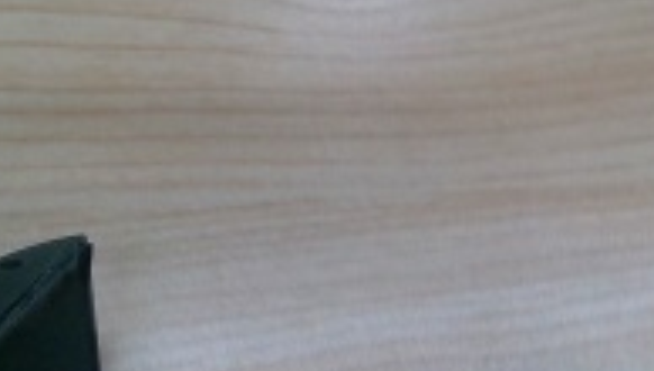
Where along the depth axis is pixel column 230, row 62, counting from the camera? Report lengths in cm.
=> 13.8 cm
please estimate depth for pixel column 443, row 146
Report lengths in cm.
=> 13.5 cm
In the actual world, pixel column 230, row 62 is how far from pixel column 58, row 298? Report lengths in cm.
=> 6.8 cm
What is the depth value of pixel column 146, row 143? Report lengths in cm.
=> 12.6 cm
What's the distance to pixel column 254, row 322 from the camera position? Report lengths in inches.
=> 4.4 in
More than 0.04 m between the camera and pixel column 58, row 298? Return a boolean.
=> True
